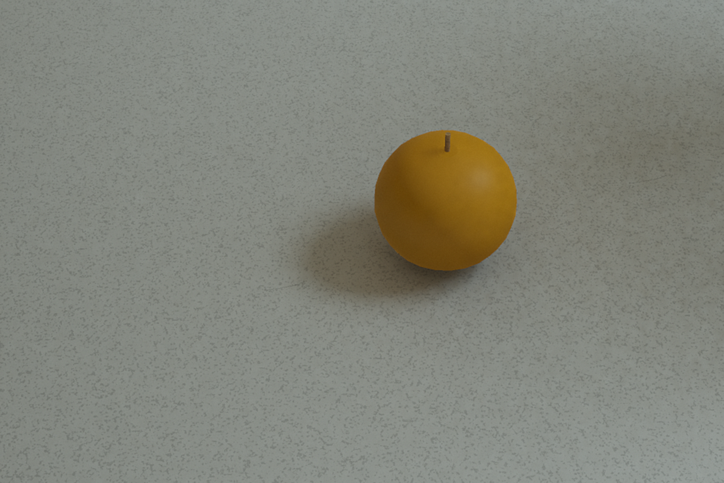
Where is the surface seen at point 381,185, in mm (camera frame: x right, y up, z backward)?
(10, 27, -635)

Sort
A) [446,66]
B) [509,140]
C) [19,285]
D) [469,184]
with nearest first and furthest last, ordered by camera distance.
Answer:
[469,184]
[19,285]
[509,140]
[446,66]

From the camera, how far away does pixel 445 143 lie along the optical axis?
622 millimetres

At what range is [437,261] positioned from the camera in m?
0.631

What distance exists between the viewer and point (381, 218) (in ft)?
2.087

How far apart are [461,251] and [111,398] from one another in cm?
17.6

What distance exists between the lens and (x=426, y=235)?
24.41 inches

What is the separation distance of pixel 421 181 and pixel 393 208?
20mm

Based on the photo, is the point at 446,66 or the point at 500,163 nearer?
the point at 500,163

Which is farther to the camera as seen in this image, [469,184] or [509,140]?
[509,140]

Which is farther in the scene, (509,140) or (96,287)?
(509,140)

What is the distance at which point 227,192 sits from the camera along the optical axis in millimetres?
702

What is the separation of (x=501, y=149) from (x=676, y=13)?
0.172m

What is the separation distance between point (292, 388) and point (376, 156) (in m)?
0.166

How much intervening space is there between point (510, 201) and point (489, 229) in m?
0.019

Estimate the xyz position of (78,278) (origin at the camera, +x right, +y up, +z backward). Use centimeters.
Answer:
(-14.1, -1.9, -65.9)

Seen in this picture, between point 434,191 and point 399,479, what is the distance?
0.135 meters

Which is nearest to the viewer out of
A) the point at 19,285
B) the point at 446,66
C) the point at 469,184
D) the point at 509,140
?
the point at 469,184

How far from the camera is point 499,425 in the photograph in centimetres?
59.0

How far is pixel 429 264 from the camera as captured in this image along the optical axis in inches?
25.00

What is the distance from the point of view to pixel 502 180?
24.68 inches

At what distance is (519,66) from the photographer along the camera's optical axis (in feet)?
2.548

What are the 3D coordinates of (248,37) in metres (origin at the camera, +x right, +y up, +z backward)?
(-0.069, 0.124, -0.801)
